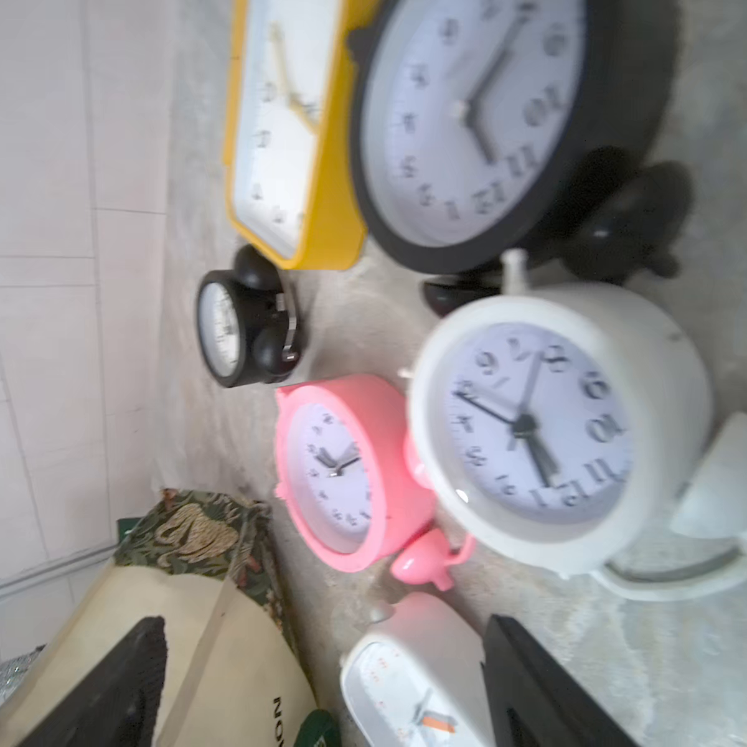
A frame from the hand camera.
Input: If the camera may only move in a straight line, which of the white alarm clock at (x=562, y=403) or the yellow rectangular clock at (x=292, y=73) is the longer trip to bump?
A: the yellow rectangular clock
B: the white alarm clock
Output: A
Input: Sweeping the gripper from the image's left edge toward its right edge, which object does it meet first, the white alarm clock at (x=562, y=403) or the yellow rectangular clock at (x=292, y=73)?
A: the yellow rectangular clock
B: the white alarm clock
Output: A
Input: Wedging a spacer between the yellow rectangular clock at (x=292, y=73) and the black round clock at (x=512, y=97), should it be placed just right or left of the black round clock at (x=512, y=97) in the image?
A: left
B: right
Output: A
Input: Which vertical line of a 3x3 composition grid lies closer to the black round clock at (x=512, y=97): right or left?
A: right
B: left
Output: A
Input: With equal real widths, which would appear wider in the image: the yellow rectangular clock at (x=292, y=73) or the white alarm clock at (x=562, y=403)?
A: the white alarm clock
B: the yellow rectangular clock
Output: A
